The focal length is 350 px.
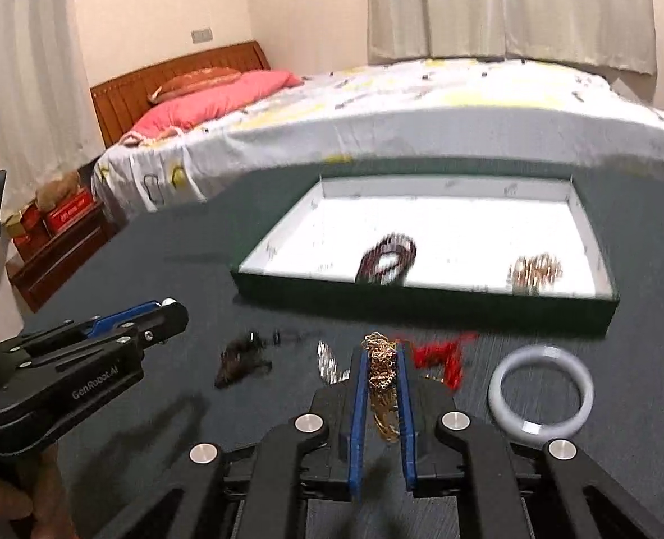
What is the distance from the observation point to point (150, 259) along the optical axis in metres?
0.46

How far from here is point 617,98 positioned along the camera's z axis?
0.55 m

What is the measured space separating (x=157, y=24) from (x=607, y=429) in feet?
7.31

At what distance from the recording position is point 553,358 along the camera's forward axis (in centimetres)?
18.5

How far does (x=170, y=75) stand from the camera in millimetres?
1495

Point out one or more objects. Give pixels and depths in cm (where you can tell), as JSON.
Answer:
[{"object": "dark corded pendant", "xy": [241, 363], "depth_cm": 25.0}, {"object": "white bangle", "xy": [541, 394]}, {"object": "gold chain", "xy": [381, 377]}]

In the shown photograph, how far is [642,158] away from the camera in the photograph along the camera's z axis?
380 millimetres

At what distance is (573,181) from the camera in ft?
1.01

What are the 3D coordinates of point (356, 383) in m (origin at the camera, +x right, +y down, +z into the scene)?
(0.007, 0.034, 0.098)

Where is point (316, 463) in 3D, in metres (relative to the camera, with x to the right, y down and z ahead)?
(-0.005, 0.043, 0.068)

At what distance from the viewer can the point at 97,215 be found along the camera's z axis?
41.11 inches

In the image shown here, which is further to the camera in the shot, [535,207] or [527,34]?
[527,34]

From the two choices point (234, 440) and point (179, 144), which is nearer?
point (234, 440)

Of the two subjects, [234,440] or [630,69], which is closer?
[234,440]

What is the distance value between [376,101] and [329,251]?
0.55m

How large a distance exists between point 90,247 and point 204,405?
3.751 feet

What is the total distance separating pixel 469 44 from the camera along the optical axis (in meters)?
1.43

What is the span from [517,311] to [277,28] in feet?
7.93
